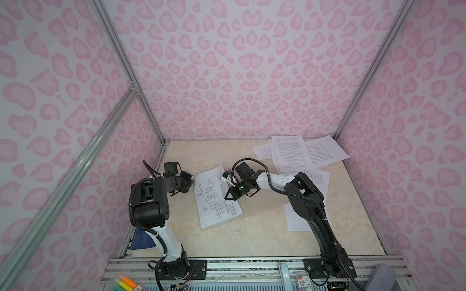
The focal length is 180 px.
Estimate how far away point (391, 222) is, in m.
0.825
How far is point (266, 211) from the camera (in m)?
0.909
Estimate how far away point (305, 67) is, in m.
0.911
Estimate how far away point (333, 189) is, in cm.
99.3
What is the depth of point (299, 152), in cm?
115.5
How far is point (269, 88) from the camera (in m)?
0.994
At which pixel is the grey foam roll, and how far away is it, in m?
(383, 278), 0.694 m
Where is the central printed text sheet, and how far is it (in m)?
(292, 154), 1.151 m
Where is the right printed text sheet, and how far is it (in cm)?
(323, 151), 117.0 cm
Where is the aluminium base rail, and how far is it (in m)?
(286, 273), 0.701 m
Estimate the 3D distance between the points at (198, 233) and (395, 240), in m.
0.883
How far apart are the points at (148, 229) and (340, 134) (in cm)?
120.6
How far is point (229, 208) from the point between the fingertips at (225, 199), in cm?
5.4
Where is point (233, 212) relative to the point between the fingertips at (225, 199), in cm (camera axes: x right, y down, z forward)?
4.7, 5.8, -3.7
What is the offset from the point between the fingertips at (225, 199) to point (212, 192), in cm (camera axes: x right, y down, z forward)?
-7.2, -2.8, 3.1
